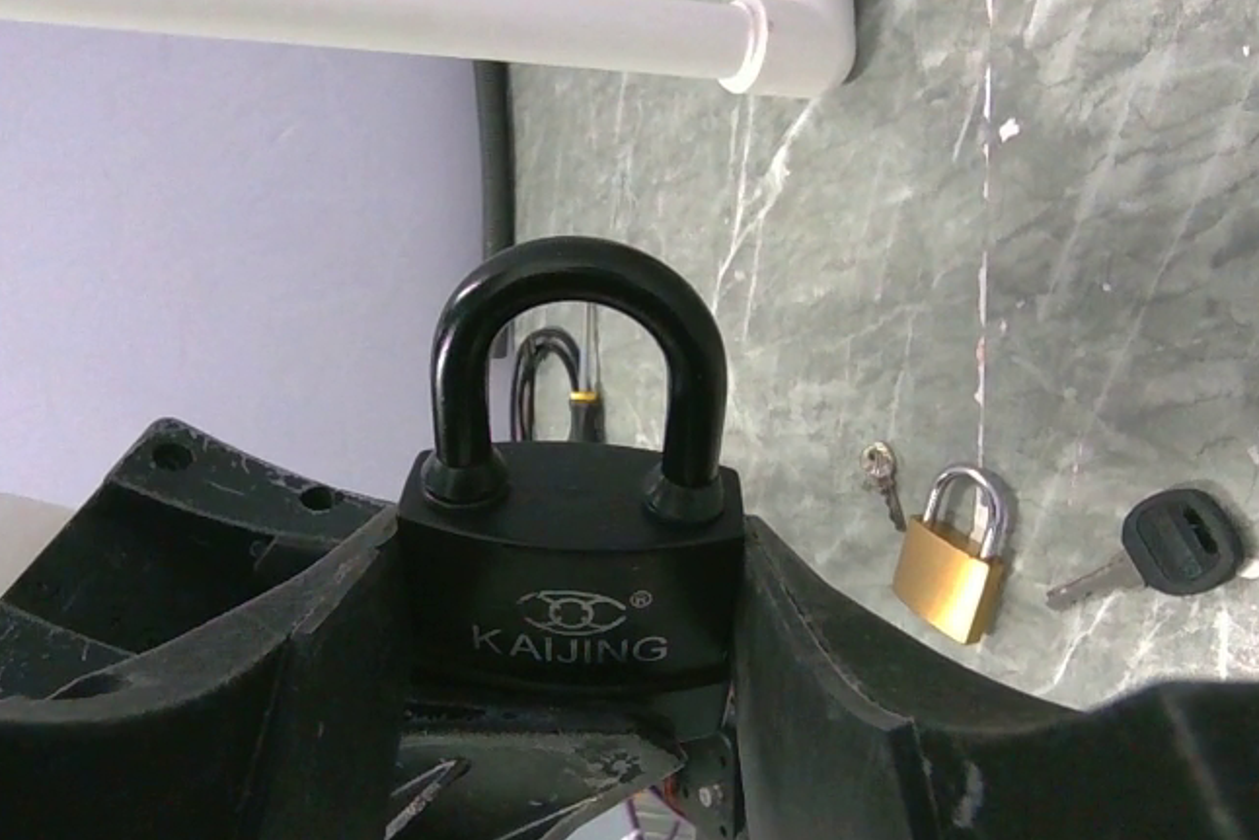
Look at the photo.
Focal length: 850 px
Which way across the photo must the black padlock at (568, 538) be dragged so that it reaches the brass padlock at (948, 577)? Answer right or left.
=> right
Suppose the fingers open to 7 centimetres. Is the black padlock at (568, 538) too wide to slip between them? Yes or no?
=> no
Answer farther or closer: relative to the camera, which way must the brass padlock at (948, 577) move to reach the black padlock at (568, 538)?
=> closer
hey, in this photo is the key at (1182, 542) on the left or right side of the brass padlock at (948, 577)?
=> right
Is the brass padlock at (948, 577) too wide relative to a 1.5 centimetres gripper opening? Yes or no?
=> yes
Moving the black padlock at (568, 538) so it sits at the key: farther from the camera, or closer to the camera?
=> farther
